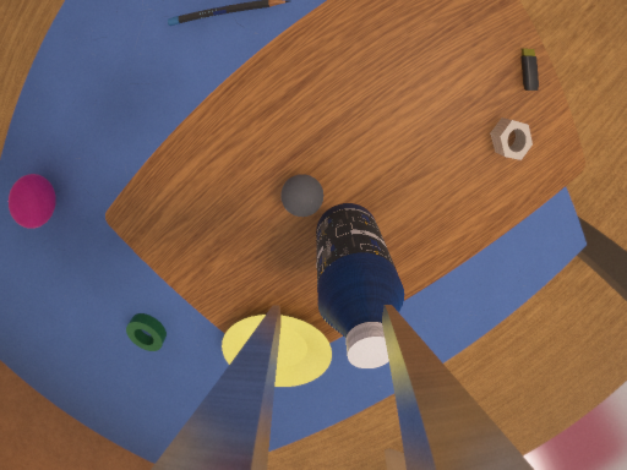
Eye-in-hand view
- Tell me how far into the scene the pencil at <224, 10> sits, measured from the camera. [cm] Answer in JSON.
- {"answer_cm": 22.3}
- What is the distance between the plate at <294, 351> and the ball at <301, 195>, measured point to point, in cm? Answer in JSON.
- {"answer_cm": 23.7}
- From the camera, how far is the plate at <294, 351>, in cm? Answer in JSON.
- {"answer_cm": 40.6}
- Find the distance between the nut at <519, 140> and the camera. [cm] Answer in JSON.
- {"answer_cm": 27.1}
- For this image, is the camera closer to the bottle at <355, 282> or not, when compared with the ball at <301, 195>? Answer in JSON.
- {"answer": true}
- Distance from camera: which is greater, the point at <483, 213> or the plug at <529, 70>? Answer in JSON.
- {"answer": "point at <483, 213>"}
